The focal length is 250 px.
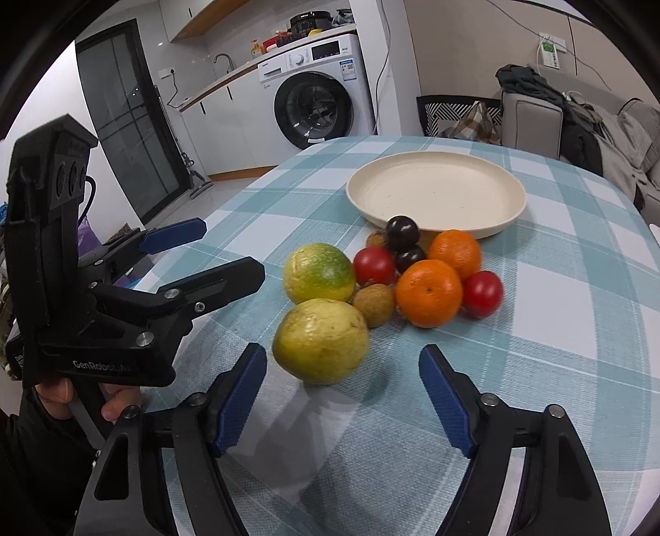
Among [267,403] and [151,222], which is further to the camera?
[151,222]

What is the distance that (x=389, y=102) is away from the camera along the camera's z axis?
3.101ft

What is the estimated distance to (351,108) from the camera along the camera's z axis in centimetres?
98.9

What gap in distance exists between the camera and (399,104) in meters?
0.951

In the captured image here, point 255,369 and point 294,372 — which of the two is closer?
point 255,369

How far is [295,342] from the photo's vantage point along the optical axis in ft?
0.388

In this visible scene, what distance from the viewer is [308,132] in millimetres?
1208

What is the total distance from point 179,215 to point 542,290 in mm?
2320

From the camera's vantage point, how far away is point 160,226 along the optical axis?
176.1 cm

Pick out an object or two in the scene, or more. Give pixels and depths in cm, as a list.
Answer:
- empty cream plate (436, 193): 26.3 cm

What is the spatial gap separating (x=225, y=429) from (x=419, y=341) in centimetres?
12.3

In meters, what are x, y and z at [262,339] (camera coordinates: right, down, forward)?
(-0.059, 0.040, 0.179)

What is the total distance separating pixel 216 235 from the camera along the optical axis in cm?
31.3

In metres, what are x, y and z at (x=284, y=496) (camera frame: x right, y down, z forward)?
(-0.031, 0.115, 0.100)

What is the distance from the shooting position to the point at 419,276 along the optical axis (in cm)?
14.2

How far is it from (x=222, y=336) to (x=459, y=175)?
1.060ft

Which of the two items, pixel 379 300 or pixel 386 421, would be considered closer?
pixel 386 421

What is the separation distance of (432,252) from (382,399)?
10.1cm
